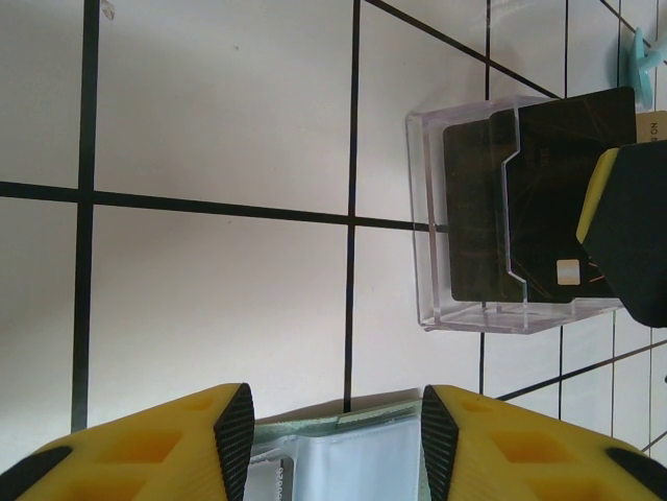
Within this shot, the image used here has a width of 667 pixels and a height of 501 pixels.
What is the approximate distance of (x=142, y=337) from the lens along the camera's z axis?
0.128m

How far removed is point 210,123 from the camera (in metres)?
0.140

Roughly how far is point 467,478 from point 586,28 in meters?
0.373

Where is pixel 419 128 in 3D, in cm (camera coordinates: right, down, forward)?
(4.3, -6.1, 20.3)

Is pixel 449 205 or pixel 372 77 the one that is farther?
pixel 449 205

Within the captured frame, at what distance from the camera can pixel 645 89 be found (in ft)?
1.223

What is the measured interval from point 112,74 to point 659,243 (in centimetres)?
16.9

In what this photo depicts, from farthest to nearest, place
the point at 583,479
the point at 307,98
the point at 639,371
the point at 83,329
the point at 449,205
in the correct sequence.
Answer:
the point at 639,371, the point at 449,205, the point at 307,98, the point at 83,329, the point at 583,479

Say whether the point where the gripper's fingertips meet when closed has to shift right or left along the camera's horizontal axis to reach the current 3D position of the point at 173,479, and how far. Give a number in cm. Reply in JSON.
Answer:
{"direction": "left", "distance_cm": 2.3}

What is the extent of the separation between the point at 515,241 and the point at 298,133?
0.111m

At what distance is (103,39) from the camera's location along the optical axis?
120 mm

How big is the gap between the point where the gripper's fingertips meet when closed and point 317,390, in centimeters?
7.8

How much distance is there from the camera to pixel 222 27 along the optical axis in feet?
0.467

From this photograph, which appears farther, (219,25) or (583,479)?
(219,25)

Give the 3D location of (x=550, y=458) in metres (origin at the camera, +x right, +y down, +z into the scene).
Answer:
(0.037, 0.034, 0.068)

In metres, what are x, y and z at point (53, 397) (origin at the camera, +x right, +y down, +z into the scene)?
(-0.078, 0.040, 0.114)

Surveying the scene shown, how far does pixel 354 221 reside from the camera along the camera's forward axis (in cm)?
17.9

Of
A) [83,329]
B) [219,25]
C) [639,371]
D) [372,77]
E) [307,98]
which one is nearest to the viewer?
[83,329]

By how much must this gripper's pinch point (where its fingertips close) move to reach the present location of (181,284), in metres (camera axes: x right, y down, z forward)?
(-0.050, -0.024, 0.041)

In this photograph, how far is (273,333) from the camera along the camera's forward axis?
15.6 cm

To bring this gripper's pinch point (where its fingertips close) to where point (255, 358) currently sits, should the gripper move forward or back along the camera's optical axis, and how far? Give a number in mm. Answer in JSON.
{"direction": "forward", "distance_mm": 57}

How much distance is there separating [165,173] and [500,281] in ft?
0.511

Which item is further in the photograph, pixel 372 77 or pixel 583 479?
pixel 372 77

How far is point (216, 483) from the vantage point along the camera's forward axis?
2.76 inches

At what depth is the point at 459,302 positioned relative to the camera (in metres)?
0.221

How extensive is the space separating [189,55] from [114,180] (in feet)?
0.160

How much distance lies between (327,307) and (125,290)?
0.253 feet
